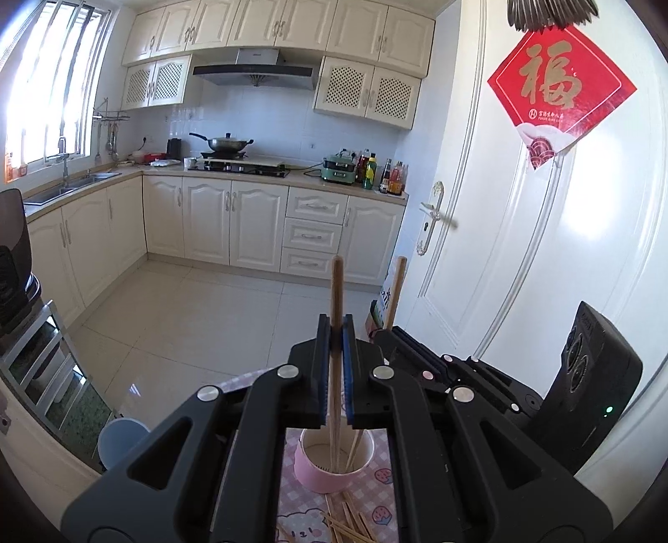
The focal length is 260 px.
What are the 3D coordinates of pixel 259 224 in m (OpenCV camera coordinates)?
(-0.536, -0.228, 1.752)

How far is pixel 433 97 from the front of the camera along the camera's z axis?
1398 mm

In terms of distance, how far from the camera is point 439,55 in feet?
4.139

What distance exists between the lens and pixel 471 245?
1.986 feet

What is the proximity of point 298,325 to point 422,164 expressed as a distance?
1298 millimetres

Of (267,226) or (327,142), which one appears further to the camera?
(327,142)

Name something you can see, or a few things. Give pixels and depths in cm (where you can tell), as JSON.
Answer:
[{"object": "pink patterned mat", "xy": [376, 493]}, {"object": "white door", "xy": [543, 251], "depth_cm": 38.9}, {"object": "wooden chopstick", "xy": [336, 293]}, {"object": "blue bin", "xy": [119, 441]}, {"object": "pink cup", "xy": [330, 474], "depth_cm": 18.1}]

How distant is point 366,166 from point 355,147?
0.247 m

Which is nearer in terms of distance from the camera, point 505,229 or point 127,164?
point 505,229

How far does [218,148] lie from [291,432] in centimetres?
192.8

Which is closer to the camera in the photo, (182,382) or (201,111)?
(182,382)

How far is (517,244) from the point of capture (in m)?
0.449

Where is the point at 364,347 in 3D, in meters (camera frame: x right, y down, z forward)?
(0.011, 0.036, 0.100)

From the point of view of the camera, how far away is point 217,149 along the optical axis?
1.688 meters

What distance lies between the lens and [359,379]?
80 mm

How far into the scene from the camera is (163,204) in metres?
1.616

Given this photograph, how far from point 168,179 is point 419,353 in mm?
1989

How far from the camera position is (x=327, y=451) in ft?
0.774
